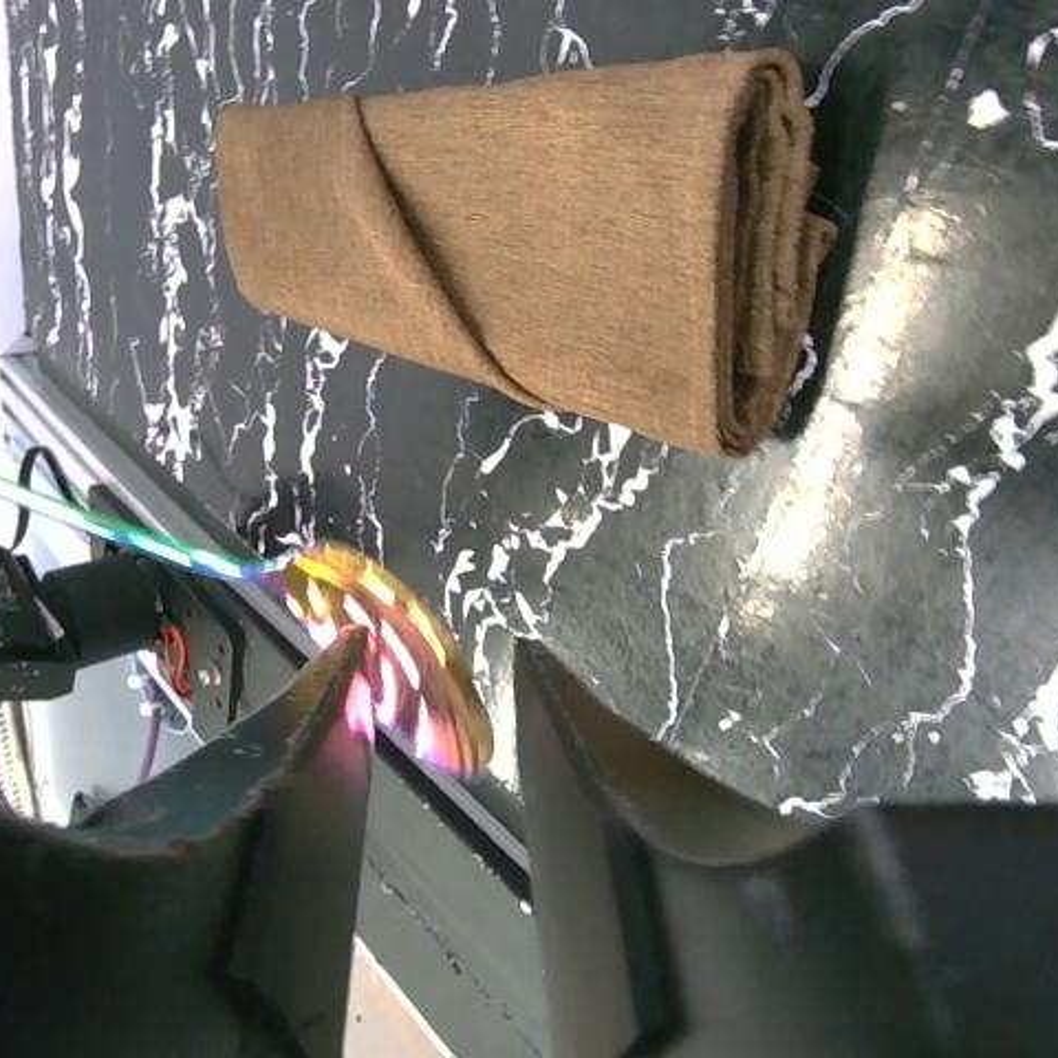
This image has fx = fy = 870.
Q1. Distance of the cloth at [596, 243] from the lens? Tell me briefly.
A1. The depth is 22.4 cm.

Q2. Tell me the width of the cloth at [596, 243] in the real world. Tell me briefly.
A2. That'd be about 8.8 cm.

